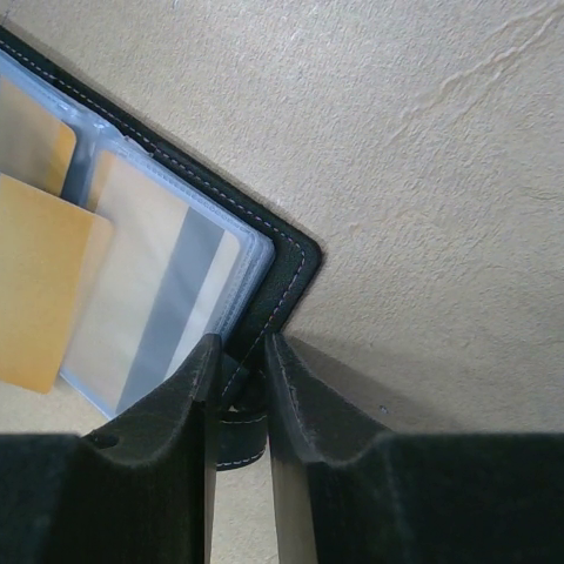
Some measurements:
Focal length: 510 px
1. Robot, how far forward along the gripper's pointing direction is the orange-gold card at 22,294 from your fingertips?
2.3 cm
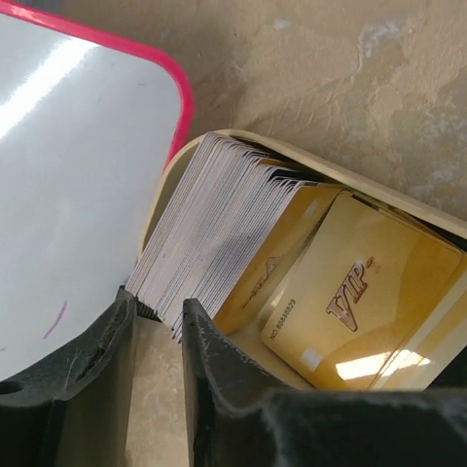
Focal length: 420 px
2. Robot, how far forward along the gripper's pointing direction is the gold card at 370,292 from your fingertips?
2.1 cm
